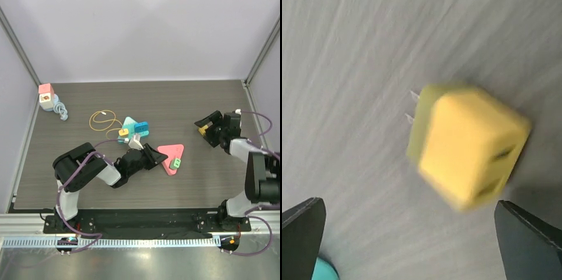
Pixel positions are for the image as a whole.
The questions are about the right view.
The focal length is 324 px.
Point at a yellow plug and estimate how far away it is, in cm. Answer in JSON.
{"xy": [470, 144], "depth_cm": 12.4}
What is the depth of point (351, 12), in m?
0.200
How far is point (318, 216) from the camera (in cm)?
14.0
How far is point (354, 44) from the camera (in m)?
0.208
